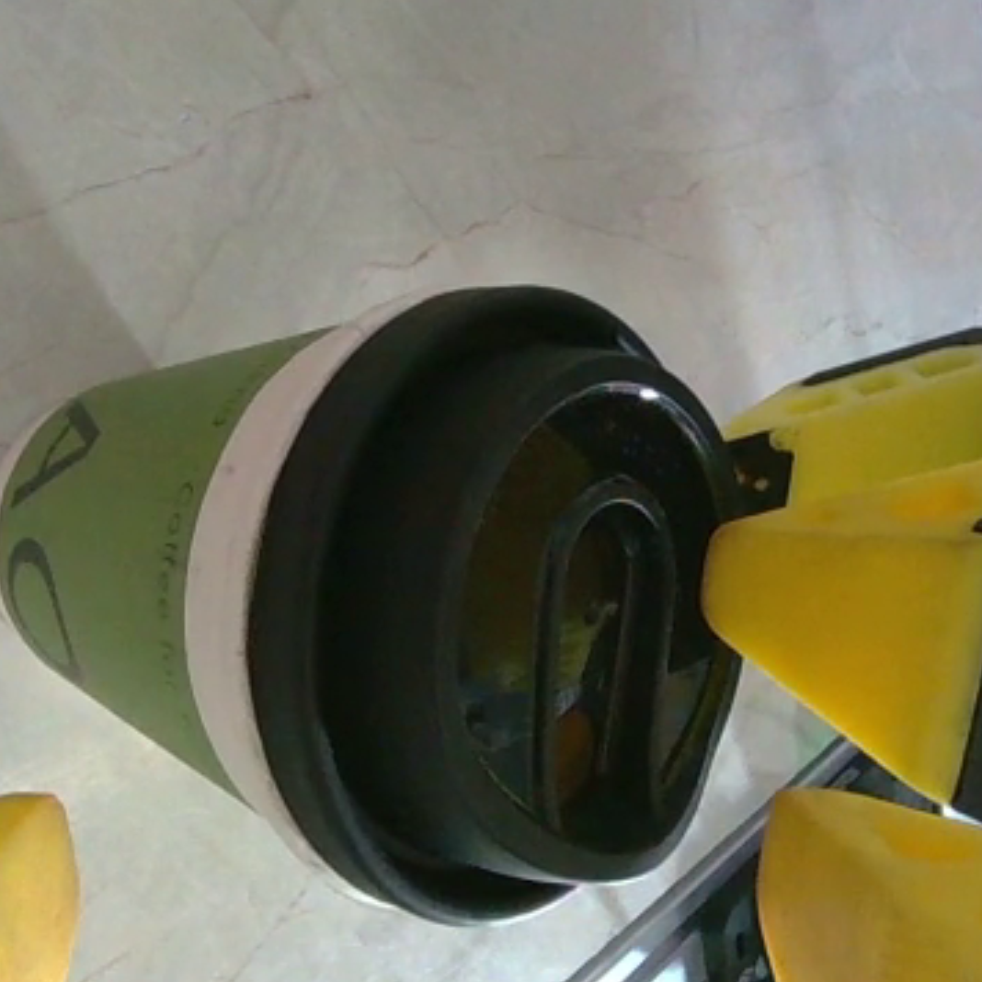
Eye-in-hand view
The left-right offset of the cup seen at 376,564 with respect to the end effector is 0.004 m left.
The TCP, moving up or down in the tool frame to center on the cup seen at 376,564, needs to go 0.007 m up.
